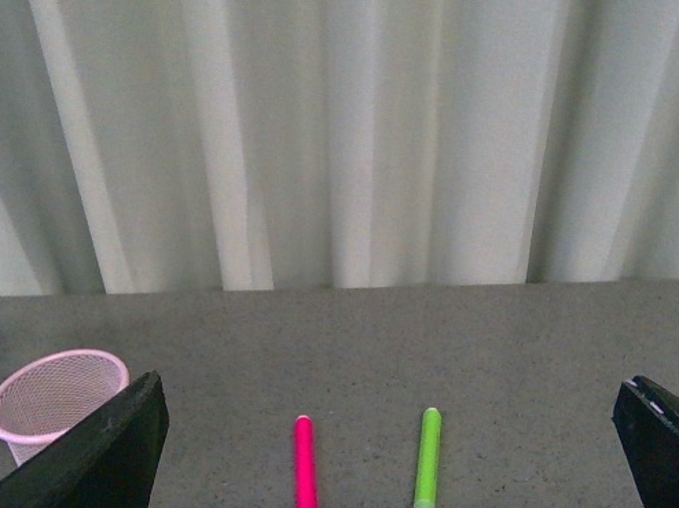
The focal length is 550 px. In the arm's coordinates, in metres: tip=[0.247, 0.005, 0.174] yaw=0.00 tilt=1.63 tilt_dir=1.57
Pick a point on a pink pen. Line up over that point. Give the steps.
Pink pen: at (305, 475)
Going straight down, the gripper lands: below the image
Offset right in the image ~ -0.041 m
Offset up in the image ~ 0.225 m
Image right, in the arm's axes = (cos(yaw), sin(yaw)) = (cos(0.00), sin(0.00)) = (1.000, 0.000)
Image up, in the arm's axes = (-sin(yaw), cos(yaw)) = (0.000, 1.000)
Move = offset right * image right + offset up * image up = -0.041 * (1.000, 0.000) + 0.225 * (0.000, 1.000) = (-0.041, 0.225) m
Target = tip + move = (0.247, 0.005) + (-0.041, 0.225) = (0.206, 0.230) m
Length of the move = sqrt((-0.041)**2 + 0.225**2) = 0.229 m
Lined up already (within 0.02 m)? 0.229 >= 0.02, so no
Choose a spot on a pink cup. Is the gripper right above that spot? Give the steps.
Pink cup: at (55, 401)
Going straight down, the gripper lands: below the image
Offset right in the image ~ -0.228 m
Offset up in the image ~ 0.241 m
Image right, in the arm's axes = (cos(yaw), sin(yaw)) = (cos(0.00), sin(0.00)) = (1.000, 0.000)
Image up, in the arm's axes = (-sin(yaw), cos(yaw)) = (0.000, 1.000)
Move = offset right * image right + offset up * image up = -0.228 * (1.000, 0.000) + 0.241 * (0.000, 1.000) = (-0.228, 0.241) m
Target = tip + move = (0.247, 0.005) + (-0.228, 0.241) = (0.019, 0.246) m
Length of the move = sqrt((-0.228)**2 + 0.241**2) = 0.332 m
Lined up (within 0.02 m)? 0.332 >= 0.02, so no
